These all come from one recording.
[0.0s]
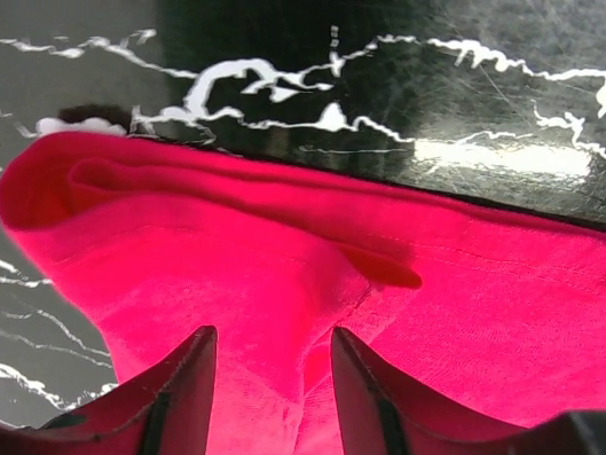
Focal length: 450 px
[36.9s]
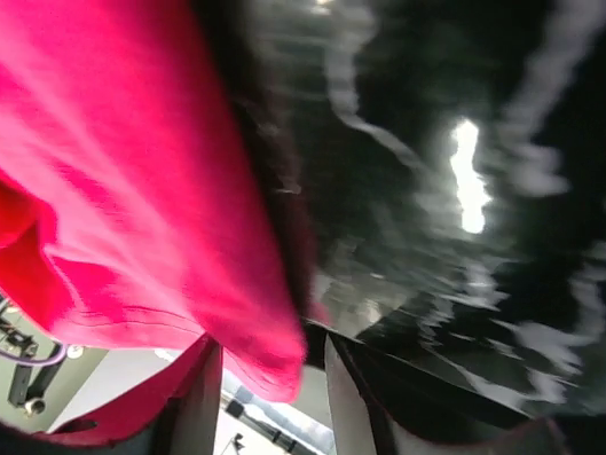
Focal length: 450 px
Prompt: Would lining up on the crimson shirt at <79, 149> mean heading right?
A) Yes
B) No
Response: B

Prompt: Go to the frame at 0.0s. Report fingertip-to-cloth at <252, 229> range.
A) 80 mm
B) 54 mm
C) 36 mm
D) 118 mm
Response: C

